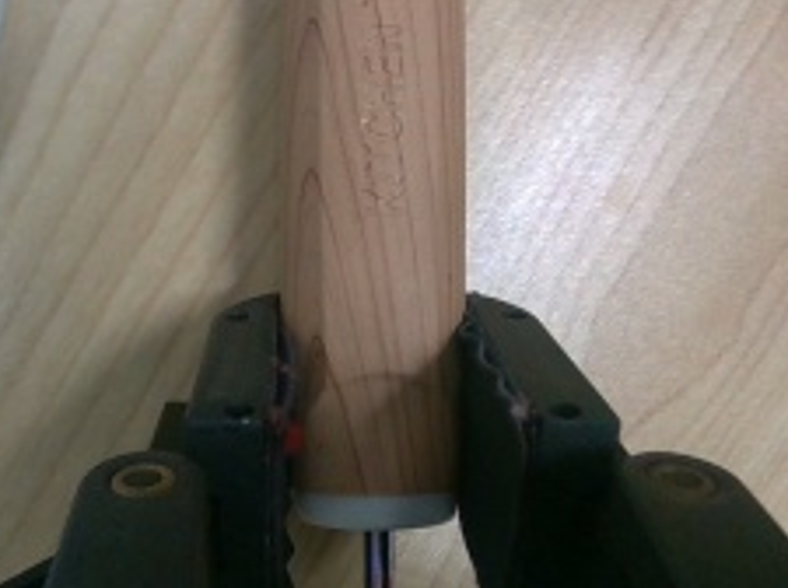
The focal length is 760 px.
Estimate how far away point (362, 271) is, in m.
0.077
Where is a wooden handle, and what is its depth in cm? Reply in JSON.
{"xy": [372, 292], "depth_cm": 7.7}
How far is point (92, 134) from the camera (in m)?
0.104
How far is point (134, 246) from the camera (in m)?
0.106
